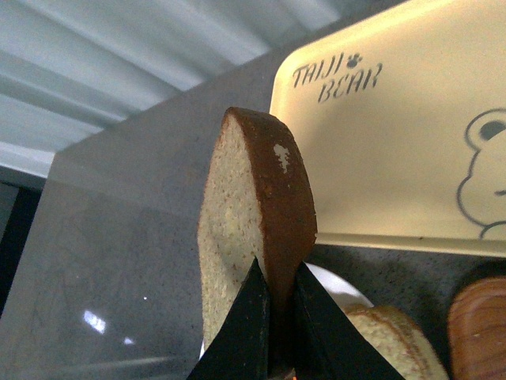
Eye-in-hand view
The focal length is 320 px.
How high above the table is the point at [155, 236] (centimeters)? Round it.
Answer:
0
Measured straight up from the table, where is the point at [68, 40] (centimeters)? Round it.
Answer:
18
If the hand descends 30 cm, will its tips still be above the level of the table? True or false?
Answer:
False.
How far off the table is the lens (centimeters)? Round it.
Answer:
26
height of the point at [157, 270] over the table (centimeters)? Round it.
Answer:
0
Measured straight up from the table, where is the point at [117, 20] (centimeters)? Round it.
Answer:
15
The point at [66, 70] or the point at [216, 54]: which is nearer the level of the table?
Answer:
point at [216, 54]
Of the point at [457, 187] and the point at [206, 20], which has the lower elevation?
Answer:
point at [457, 187]
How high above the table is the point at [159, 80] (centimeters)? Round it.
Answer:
4
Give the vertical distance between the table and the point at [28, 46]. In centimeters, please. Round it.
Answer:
21
